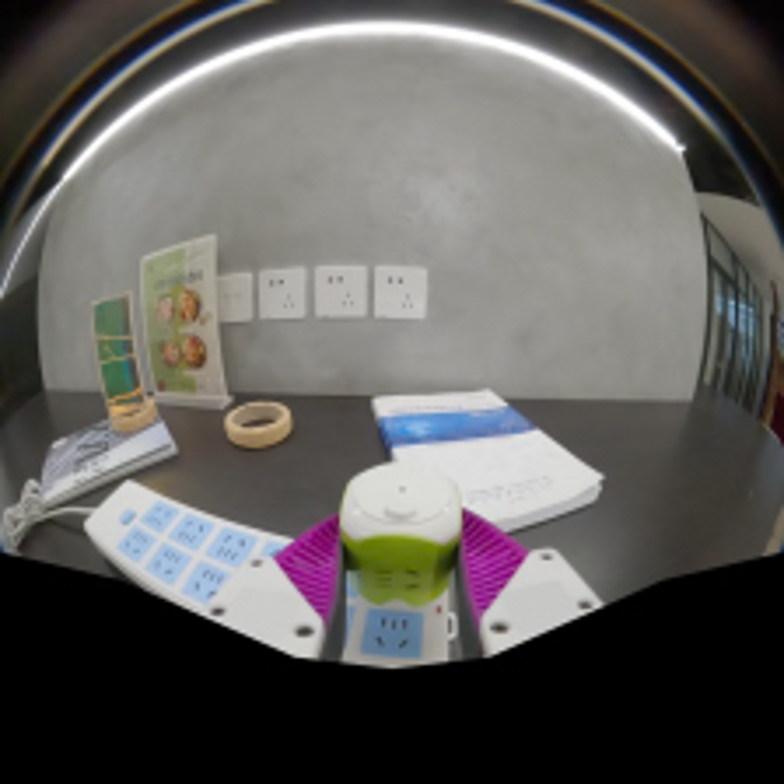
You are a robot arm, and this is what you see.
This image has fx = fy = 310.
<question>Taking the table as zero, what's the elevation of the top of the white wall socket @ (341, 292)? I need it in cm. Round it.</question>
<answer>22 centimetres</answer>
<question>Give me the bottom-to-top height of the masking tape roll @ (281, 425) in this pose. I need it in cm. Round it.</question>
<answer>3 centimetres</answer>
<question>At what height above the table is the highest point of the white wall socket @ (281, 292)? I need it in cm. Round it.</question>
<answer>23 centimetres</answer>
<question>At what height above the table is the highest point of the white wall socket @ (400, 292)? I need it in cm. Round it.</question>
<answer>23 centimetres</answer>
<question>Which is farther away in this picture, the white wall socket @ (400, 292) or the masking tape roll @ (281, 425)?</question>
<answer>The white wall socket</answer>
